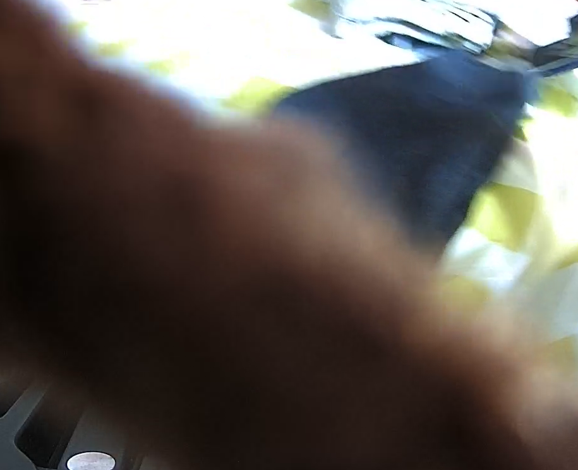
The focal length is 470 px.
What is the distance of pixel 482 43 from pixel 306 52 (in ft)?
0.698

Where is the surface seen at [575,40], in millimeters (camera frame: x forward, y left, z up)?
(266, -206, 131)

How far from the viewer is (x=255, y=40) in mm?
482

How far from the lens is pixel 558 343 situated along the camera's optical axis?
0.671 ft

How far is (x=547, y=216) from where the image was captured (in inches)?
11.46

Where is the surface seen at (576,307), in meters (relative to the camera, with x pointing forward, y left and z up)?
(0.216, -0.154, -0.040)

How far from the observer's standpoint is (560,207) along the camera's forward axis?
0.297 metres

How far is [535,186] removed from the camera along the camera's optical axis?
1.031 ft

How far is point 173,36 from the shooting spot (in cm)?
50.2

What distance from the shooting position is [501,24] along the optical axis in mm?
488

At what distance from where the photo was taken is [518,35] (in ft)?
1.542

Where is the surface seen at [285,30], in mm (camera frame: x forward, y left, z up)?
(503, 0, 233)

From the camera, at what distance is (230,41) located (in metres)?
0.481
